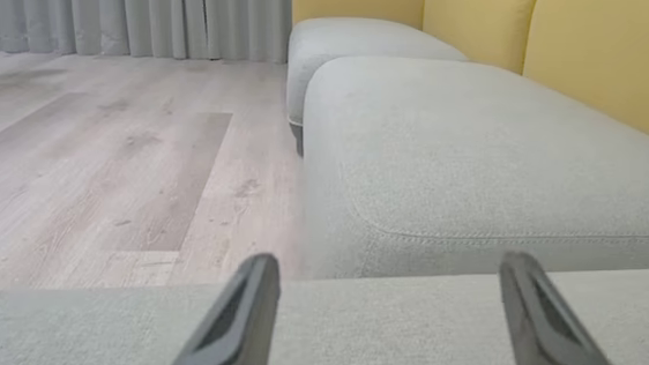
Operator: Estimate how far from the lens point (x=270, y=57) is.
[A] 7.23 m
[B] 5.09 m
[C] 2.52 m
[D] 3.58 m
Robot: D
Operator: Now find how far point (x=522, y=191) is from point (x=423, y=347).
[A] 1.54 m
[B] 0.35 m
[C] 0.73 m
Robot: B
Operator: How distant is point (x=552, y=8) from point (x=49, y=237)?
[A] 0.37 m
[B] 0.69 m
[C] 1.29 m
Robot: C
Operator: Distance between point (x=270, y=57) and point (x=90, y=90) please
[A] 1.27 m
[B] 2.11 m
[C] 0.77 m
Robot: A
